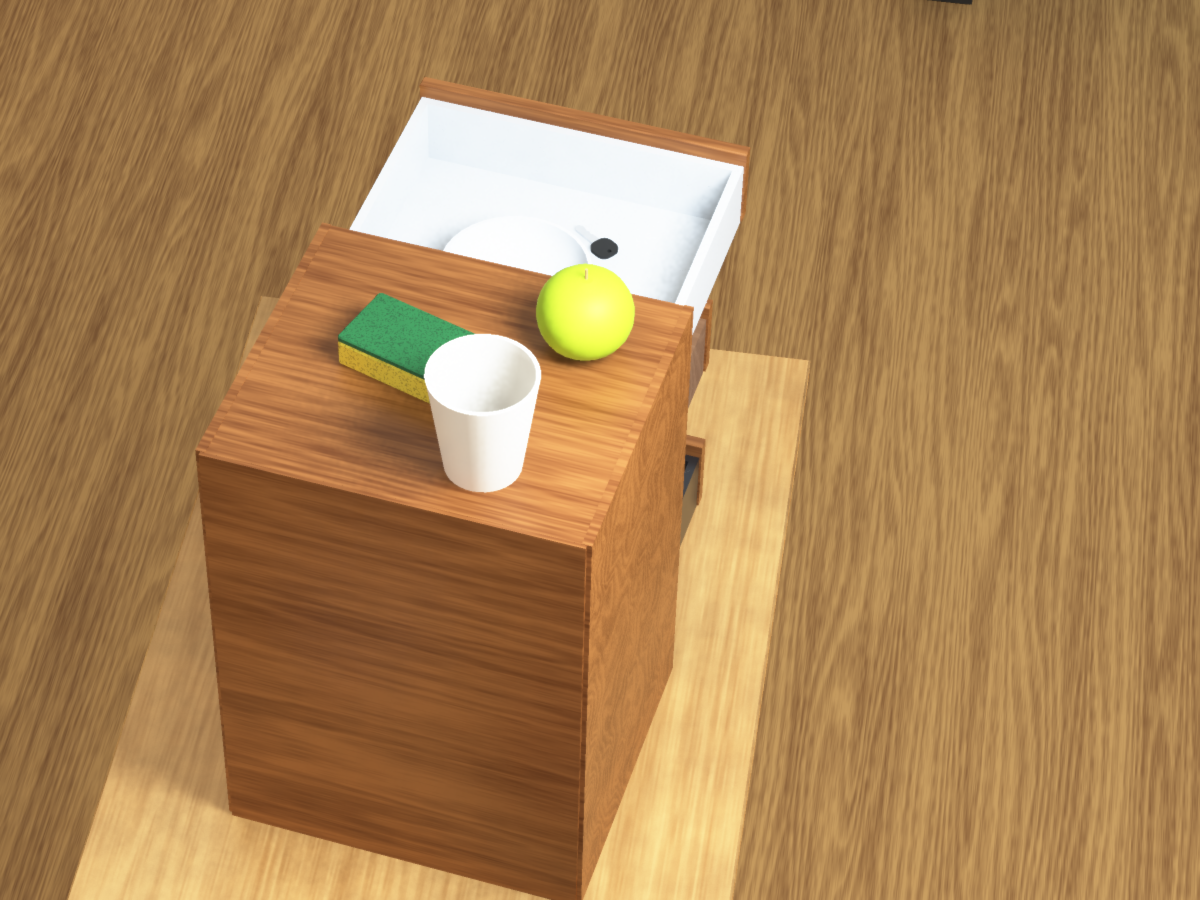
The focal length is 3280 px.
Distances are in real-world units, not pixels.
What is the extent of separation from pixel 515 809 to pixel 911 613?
1410 millimetres

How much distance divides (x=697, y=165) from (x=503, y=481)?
45.4 centimetres

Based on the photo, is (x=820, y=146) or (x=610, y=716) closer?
(x=610, y=716)

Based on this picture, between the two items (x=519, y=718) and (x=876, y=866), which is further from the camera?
(x=876, y=866)

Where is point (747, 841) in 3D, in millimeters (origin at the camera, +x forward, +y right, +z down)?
(3848, 173, 460)

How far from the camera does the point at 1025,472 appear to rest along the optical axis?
14.042ft

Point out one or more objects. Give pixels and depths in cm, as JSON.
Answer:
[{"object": "sponge", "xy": [395, 343], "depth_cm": 262.7}]

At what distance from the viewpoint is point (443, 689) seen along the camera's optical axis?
269.1 cm

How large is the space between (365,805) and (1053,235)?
2.051 m

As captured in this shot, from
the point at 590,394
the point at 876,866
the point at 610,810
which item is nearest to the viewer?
the point at 590,394

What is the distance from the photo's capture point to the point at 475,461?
2.525 m

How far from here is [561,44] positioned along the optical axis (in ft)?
16.007

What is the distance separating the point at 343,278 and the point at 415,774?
42.6 centimetres

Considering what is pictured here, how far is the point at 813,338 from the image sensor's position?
14.594 ft

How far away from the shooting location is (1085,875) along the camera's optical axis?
12.546 feet

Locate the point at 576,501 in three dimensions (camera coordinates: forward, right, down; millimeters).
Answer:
(2553, -18, 40)

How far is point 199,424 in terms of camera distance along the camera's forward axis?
4.308 metres

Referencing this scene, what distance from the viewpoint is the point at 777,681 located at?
402.1 cm
